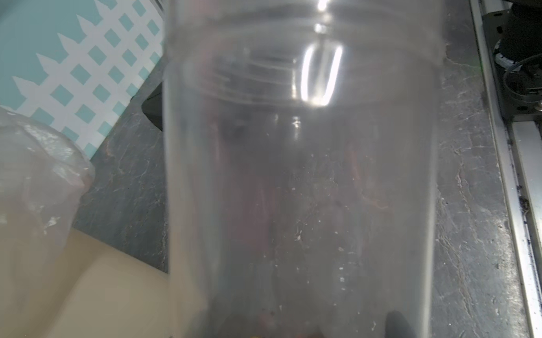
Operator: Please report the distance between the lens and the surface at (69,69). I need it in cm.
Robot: 61 cm from the camera.
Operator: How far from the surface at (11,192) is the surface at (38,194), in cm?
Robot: Straight line: 1 cm.
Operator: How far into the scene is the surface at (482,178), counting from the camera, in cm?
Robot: I'd estimate 27 cm.
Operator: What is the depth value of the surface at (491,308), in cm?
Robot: I'd say 21 cm.
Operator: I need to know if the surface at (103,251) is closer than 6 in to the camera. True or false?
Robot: False
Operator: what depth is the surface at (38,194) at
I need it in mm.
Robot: 155 mm.
